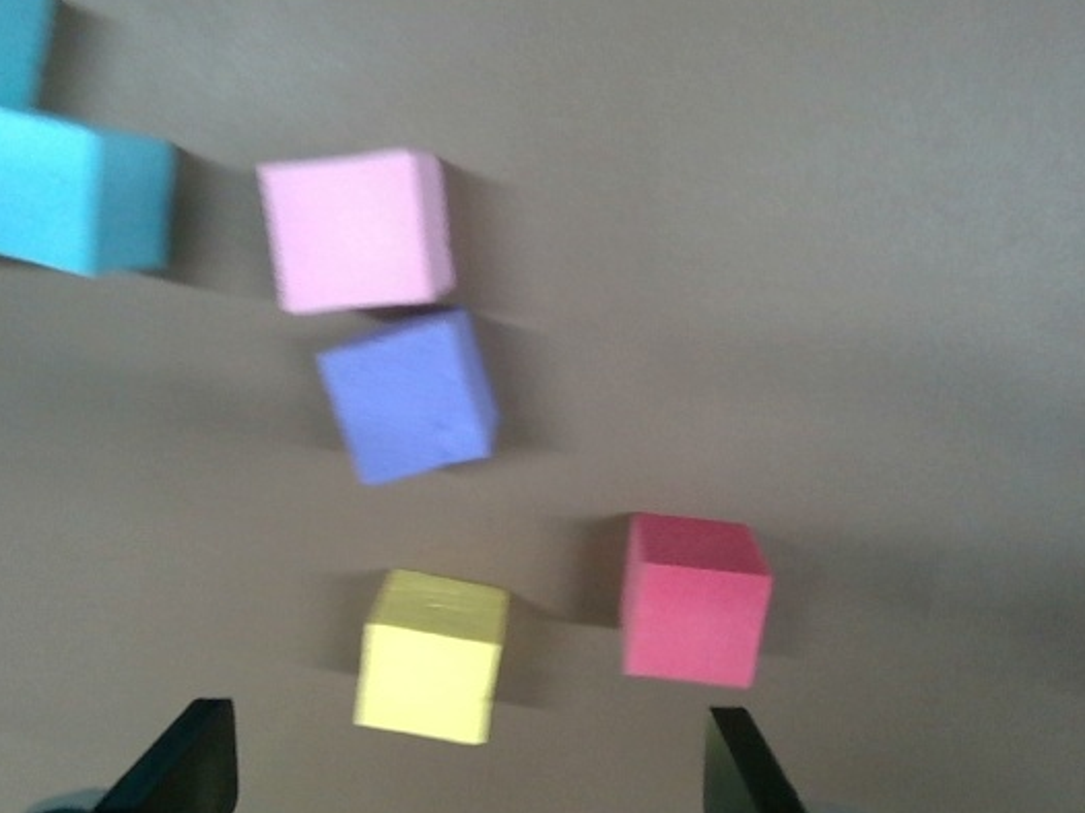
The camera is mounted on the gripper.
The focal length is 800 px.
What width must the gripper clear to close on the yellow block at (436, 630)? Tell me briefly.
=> Best guess: 64 mm.
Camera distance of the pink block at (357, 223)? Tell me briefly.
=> Depth: 326 mm.
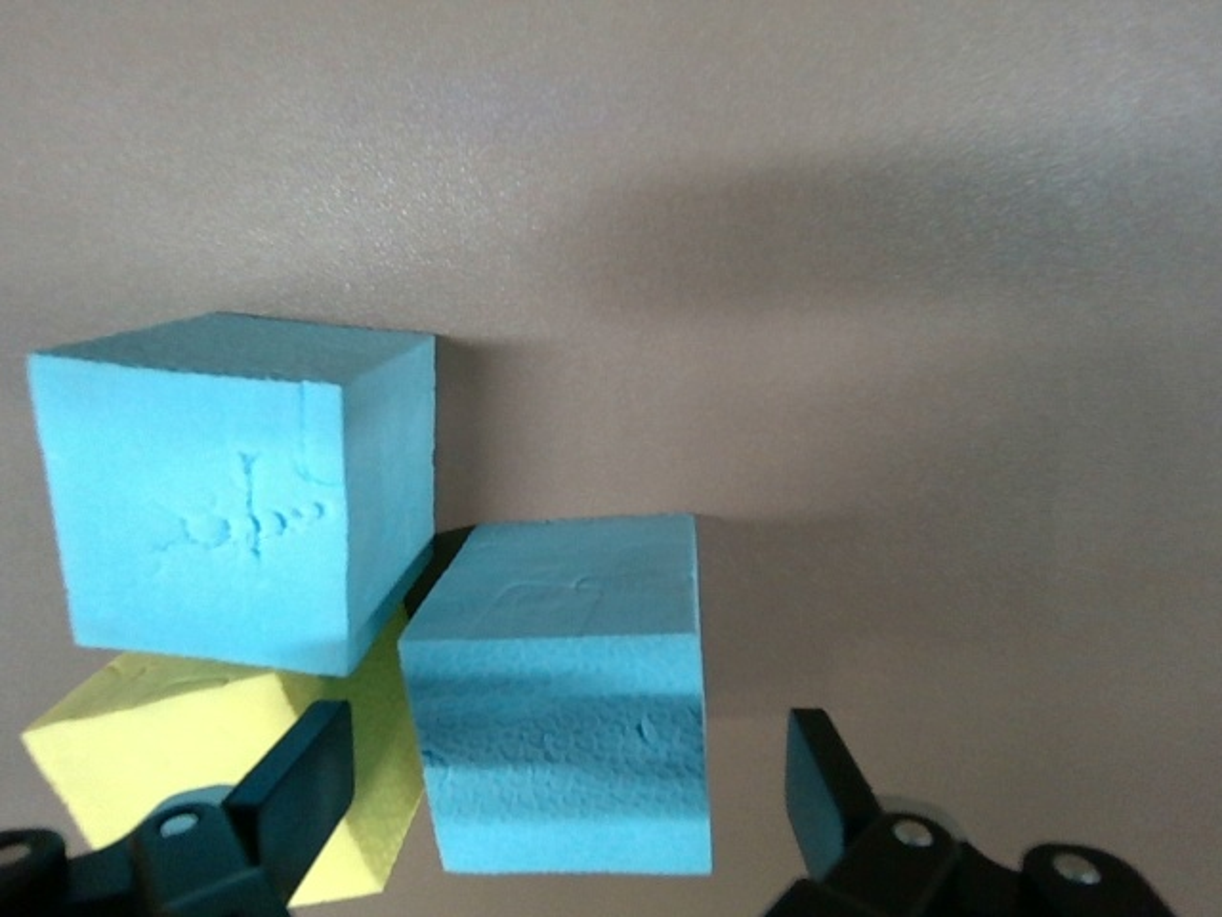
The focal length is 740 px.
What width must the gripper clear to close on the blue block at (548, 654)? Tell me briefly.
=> Best guess: 58 mm.
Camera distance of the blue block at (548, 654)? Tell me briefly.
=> Depth: 143 mm.
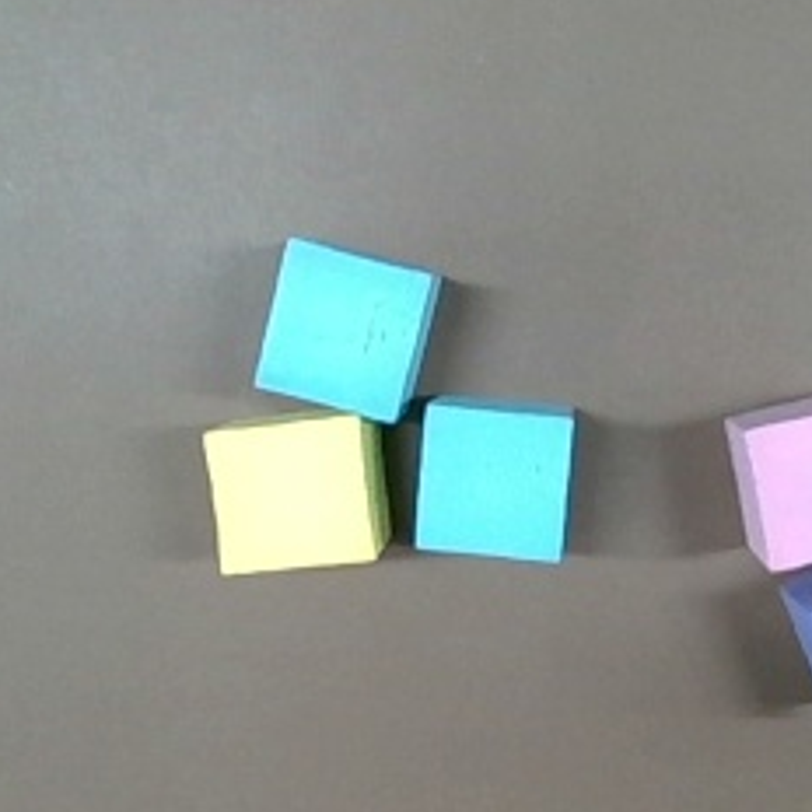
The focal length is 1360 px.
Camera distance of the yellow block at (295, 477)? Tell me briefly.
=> Depth: 549 mm.
